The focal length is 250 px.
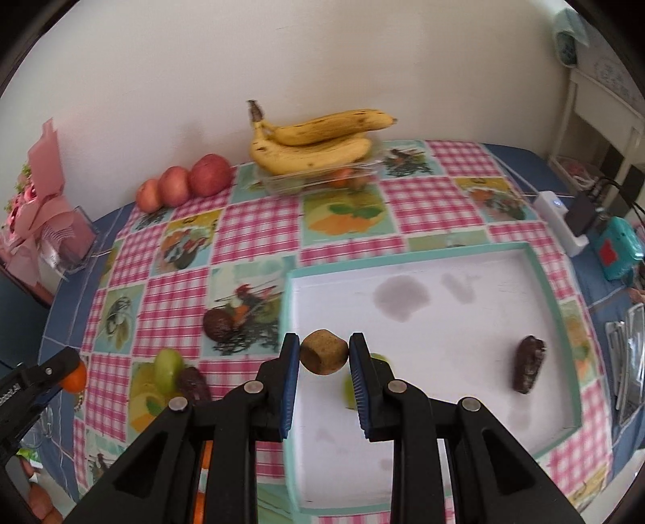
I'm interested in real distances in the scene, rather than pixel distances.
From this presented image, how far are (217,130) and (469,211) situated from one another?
0.442m

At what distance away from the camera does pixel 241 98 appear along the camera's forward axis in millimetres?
329

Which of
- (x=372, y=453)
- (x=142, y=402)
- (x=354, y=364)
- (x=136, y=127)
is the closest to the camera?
(x=354, y=364)

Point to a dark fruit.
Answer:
(529, 363)

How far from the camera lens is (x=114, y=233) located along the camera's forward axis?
1.352ft

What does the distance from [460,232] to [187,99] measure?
490 mm

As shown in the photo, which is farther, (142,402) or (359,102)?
(359,102)

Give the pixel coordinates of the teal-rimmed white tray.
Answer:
(548, 290)

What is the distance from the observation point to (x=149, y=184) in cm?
37.5

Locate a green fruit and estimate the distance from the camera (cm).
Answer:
(168, 369), 20.3 cm

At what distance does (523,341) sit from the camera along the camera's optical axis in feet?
0.556

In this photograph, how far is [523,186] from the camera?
305mm

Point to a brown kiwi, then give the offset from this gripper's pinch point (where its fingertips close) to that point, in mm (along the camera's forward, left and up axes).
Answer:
(323, 352), offset (-18, 0, 2)

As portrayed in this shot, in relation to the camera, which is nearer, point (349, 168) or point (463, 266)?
point (463, 266)

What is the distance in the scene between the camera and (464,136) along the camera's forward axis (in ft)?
1.256

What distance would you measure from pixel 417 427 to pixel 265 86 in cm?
46.1

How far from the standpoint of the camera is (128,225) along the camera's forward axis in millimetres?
408

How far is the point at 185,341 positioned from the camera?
0.824 ft

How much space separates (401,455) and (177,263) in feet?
1.168

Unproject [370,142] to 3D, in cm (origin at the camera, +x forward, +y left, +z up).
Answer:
(30.7, -6.9, 18.9)

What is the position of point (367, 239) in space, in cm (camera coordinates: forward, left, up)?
(27.9, -5.3, 4.3)
